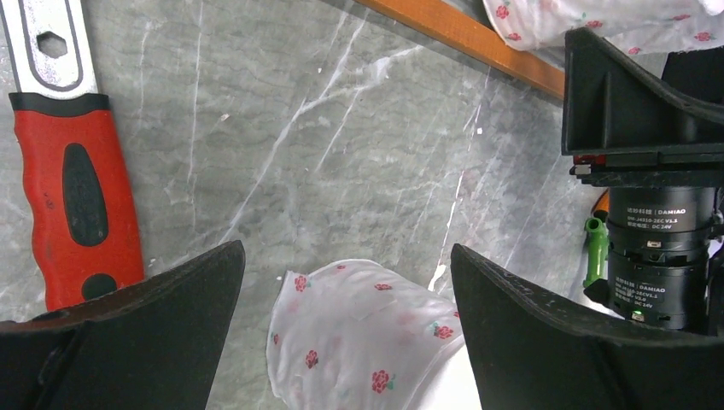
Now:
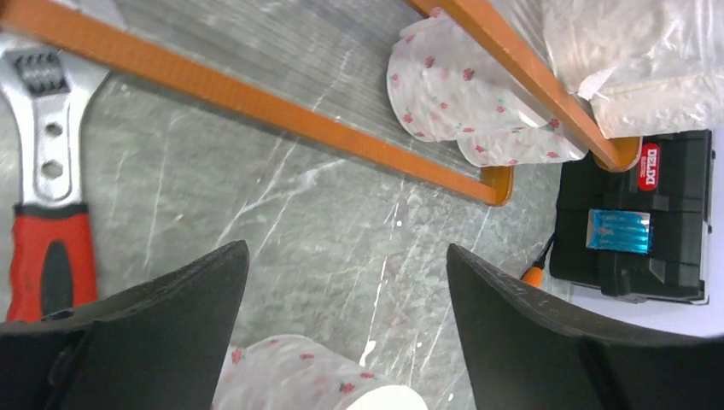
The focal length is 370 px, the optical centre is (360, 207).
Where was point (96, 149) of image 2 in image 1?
[108, 19]
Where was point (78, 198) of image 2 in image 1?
[94, 87]
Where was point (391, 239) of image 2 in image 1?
[469, 150]
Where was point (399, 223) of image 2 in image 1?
[480, 130]
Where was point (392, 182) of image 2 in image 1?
[475, 78]
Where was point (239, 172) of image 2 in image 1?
[295, 58]
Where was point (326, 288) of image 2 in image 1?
[397, 206]
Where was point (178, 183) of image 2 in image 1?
[221, 71]
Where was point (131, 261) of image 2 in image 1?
[172, 173]
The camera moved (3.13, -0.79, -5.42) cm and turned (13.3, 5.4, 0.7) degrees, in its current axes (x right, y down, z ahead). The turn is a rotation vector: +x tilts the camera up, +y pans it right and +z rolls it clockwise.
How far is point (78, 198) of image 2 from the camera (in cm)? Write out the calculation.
Match in image 1: (94, 87)
Lens distortion: small
Corrected for the turn = (94, 87) rotated by (-13.3, -5.4, -0.7) degrees = (51, 175)
Disparity in x = 51 - 78 = -27 px
Pixels from centre = 51 - 360 = -309 px
Depth = (focal length × move right - pixels from centre × move ahead) / disparity = (370 × 3.13 - (-309) × (-5.42)) / (-27) = (1158.1 - 1674.78) / (-27) = -516.68 / (-27) = 19.1 cm
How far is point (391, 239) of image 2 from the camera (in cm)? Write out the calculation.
Match in image 1: (469, 150)
Lens distortion: small
Corrected for the turn = (469, 150) rotated by (-13.3, -5.4, -0.7) degrees = (431, 236)
Disparity in x = 431 - 391 = 40 px
Pixels from centre = 431 - 360 = 71 px
Depth = (focal length × move right - pixels from centre × move ahead) / disparity = (370 × 3.13 - 71 × (-5.42)) / 40 = (1158.1 - (-384.82)) / 40 = 1542.92 / 40 = 38.6 cm
